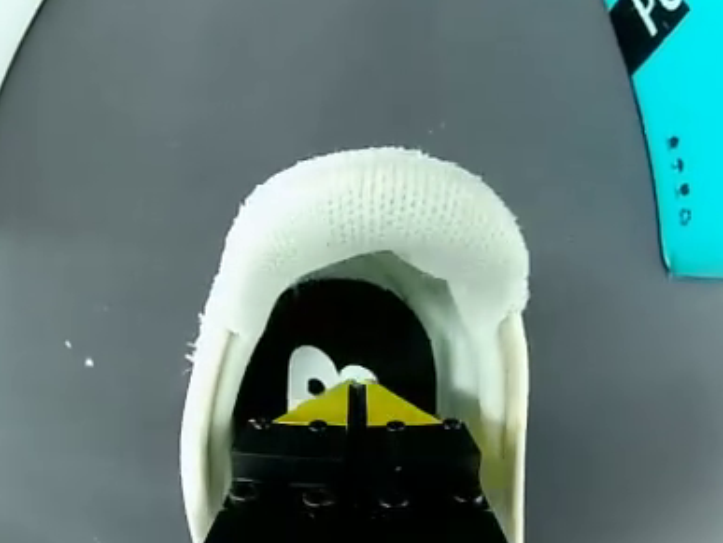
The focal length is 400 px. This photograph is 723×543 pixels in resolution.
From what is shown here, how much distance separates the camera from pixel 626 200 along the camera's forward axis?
179 mm

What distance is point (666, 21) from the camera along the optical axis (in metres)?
0.14

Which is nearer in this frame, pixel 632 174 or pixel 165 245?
pixel 165 245

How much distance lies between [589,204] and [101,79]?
0.27 m

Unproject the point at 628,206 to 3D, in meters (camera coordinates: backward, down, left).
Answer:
(-0.179, -0.033, -0.146)

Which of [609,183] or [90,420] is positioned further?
[609,183]

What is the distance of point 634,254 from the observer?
0.18 meters

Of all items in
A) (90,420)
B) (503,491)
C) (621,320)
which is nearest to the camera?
(503,491)

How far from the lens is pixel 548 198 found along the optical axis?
0.17 m

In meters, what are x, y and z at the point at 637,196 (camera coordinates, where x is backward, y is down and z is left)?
(-0.180, -0.039, -0.156)

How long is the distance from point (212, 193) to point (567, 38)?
0.22 metres

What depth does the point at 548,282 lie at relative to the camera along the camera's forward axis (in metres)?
0.17

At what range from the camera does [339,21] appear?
17.6 centimetres

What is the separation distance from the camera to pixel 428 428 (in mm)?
89

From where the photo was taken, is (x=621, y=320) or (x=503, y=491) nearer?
(x=503, y=491)

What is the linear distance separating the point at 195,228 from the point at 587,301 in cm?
18.4

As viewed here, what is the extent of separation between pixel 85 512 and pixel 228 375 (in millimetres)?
153

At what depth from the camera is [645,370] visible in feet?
0.55

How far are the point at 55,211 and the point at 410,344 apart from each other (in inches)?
6.97

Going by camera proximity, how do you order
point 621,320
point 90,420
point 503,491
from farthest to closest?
point 621,320 > point 90,420 > point 503,491

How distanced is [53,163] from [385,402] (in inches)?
7.69

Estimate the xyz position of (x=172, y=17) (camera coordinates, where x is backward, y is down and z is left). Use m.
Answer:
(-0.169, -0.139, 0.106)

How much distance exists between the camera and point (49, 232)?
0.15m
